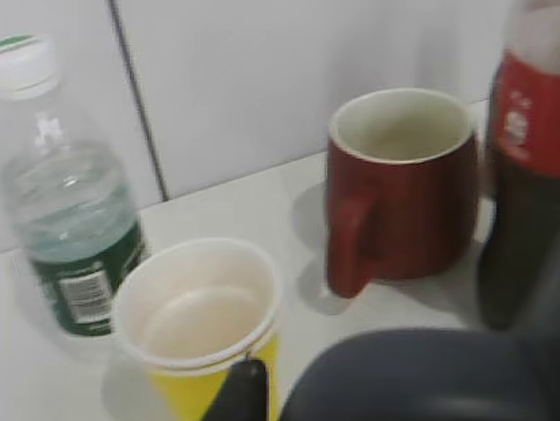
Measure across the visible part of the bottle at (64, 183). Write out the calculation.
True size ≈ 5.6 cm
Endpoints: (4, 208), (118, 161)
Size in pixels = sqrt((118 - 4)^2 + (208 - 161)^2) = 123 px
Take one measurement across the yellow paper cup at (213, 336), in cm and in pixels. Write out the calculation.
True size ≈ 6.5 cm
Endpoints: (115, 336), (277, 336)
Size in pixels = 277 - 115 = 162 px
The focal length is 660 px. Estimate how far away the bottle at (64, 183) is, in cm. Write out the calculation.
Distance from the camera = focal length * true size / size in pixels = 660 * 5.6 / 123 = 30.0 cm
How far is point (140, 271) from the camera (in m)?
0.29
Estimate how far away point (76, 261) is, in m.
0.31
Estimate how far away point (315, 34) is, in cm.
44.6
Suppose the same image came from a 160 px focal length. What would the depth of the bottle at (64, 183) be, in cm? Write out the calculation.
Distance from the camera = focal length * true size / size in pixels = 160 * 5.6 / 123 = 7.3 cm
